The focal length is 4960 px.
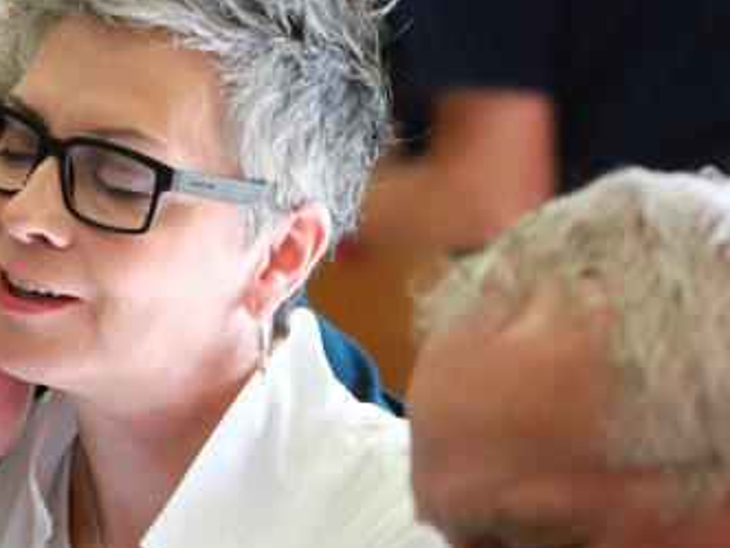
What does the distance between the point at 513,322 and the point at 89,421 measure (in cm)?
122

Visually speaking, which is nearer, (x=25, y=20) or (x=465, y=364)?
(x=465, y=364)

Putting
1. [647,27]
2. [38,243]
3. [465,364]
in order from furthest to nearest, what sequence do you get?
1. [647,27]
2. [38,243]
3. [465,364]

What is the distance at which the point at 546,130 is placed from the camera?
6.87 m

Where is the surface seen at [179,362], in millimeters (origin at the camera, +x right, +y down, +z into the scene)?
(-151, 71, 4032)

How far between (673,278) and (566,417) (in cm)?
10

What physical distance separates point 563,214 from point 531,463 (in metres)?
0.22

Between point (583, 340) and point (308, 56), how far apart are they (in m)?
1.15

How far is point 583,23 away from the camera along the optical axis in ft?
22.3

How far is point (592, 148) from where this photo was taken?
22.5 feet

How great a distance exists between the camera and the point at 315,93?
13.4 ft

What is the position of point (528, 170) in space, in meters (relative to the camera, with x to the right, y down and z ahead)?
(0.23, -0.14, 6.84)

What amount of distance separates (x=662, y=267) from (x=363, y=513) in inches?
43.2

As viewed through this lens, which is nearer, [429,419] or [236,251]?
[429,419]

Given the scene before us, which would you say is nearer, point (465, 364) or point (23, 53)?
point (465, 364)

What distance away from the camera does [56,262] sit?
3.92 metres

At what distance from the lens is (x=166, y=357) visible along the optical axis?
400cm

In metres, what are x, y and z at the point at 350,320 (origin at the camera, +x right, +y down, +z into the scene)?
(-0.02, 0.06, 6.87)

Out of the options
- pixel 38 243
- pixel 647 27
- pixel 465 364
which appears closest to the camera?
pixel 465 364

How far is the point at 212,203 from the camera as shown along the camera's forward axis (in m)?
3.97

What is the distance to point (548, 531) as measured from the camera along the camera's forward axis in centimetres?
298

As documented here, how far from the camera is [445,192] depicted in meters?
6.96

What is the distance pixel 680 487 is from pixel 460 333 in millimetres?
246
